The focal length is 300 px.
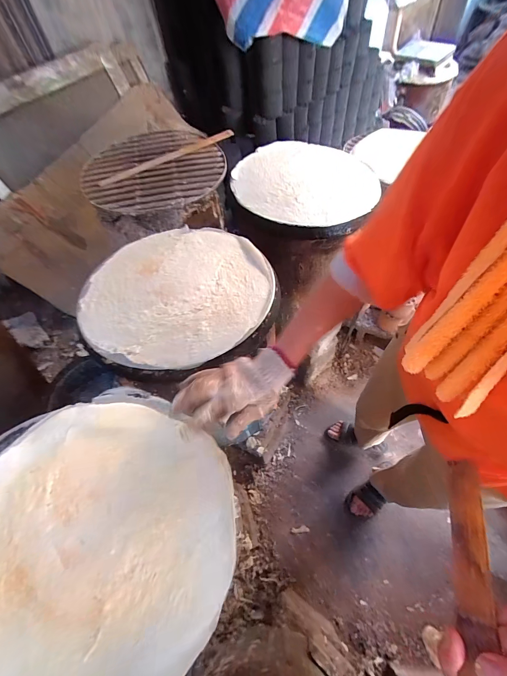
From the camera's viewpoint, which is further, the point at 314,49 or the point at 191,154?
the point at 314,49

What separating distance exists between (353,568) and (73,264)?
69.39 inches

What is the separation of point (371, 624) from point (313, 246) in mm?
1138

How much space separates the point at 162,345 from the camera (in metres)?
0.52

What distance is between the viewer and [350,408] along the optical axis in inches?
48.54

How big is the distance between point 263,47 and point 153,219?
864 millimetres

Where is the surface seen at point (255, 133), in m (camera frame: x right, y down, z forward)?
(0.023, -0.959, 1.487)

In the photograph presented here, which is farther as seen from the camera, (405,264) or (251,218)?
(251,218)

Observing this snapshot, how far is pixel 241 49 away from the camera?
1176 millimetres

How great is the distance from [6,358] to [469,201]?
1287 mm

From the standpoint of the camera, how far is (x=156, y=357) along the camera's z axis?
0.51 m

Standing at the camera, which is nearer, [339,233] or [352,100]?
[339,233]

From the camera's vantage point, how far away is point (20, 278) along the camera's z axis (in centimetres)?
150.4

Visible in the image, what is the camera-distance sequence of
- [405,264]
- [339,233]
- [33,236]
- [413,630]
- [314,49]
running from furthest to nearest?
1. [33,236]
2. [314,49]
3. [413,630]
4. [339,233]
5. [405,264]

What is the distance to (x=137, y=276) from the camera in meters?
0.64

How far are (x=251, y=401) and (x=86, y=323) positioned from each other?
35.1 cm

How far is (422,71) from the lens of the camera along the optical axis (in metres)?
2.03

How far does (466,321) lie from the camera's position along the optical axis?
19.8 centimetres

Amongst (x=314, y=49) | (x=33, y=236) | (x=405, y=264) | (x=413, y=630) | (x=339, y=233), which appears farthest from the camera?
(x=33, y=236)

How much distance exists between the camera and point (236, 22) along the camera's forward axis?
44.30 inches

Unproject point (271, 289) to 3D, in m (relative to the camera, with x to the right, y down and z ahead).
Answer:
(0.040, -0.091, 0.592)

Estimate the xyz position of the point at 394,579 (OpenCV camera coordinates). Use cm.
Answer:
(48.1, 82.7, 92.4)

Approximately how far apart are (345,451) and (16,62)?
2.08 meters
